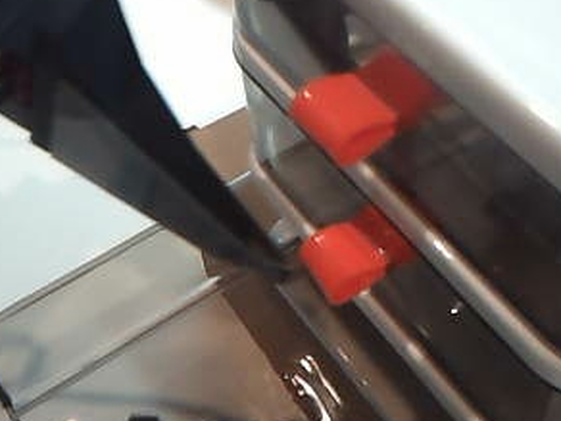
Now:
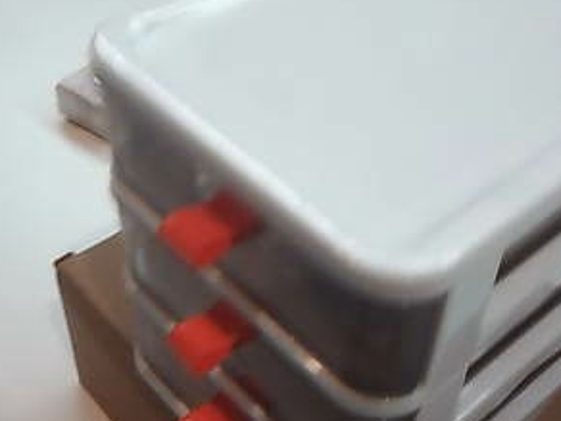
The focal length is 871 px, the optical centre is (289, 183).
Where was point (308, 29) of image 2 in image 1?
out of view
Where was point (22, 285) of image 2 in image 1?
hidden
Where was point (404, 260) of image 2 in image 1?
out of view
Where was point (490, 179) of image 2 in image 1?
out of view
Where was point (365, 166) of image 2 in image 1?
out of view
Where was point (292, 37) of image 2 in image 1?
out of view
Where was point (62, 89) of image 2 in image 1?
out of view
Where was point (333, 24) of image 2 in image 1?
out of view
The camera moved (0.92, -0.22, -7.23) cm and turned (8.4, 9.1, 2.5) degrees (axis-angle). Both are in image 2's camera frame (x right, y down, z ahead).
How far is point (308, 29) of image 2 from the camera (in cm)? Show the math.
Same point in image 1: out of view, so can't triangulate
Estimated depth ≈ 26.1 cm
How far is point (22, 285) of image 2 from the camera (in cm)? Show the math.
Same point in image 1: hidden, so can't triangulate
Estimated depth ≈ 49.5 cm
